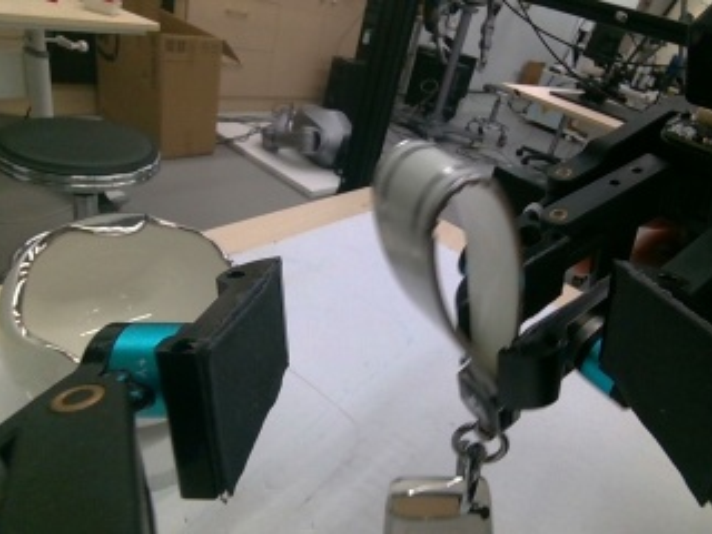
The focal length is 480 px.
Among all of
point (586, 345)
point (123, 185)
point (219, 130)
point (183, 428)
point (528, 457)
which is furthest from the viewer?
point (219, 130)

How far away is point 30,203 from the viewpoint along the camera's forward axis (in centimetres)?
168.2

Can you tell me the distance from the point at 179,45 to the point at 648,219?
2202 mm

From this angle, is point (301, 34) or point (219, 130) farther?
point (301, 34)

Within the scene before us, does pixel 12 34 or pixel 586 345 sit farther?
pixel 12 34

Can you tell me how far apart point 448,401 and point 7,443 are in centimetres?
36.3

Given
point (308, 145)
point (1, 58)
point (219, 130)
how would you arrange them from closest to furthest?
point (1, 58) → point (308, 145) → point (219, 130)

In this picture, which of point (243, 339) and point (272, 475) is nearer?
point (243, 339)

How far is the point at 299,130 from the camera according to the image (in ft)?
7.850

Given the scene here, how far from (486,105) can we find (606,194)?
4.677m

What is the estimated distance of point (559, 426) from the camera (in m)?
0.395

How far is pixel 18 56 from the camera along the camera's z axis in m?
1.658

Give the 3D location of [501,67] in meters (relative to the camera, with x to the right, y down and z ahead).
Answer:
(1.278, -1.744, 4.121)

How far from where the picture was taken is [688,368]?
0.065 meters

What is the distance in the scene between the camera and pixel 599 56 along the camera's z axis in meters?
2.005

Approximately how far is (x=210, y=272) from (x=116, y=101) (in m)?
2.314

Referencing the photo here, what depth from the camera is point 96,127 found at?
119.0 cm

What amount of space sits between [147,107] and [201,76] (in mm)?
264

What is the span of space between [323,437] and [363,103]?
4.019ft

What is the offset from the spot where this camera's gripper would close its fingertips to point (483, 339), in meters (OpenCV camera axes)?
(0.012, 0.011, 0.006)

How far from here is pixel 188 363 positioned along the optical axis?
71 millimetres

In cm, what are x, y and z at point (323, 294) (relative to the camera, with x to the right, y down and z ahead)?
(-3.1, 2.8, 48.6)

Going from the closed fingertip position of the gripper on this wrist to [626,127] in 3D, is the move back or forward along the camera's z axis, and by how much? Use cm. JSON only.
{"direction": "forward", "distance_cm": 4.9}

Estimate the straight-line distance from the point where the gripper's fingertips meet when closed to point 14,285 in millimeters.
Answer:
241

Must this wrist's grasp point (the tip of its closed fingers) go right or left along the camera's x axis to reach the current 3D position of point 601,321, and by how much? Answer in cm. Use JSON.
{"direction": "right", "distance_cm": 3.8}

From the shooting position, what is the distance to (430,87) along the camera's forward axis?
144.10 inches

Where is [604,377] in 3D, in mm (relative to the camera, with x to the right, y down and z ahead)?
(58, 26, 108)
